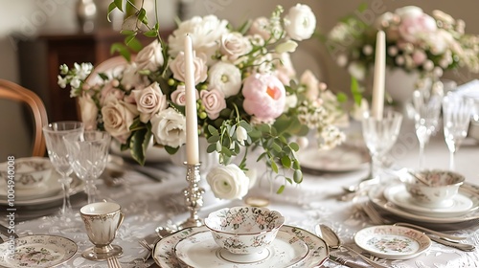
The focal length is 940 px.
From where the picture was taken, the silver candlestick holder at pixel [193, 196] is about 1.71 m away.
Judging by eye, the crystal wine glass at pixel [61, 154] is 1.83 m from the camera.
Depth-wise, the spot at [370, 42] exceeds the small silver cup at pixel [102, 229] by 1.03 m.
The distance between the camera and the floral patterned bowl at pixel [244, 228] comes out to 1.58 m.
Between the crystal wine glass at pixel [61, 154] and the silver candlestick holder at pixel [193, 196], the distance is 0.29 m.
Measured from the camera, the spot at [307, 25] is 1.90 m away.
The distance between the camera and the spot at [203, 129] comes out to 1.81 m.
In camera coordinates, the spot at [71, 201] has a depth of 1.89 m.
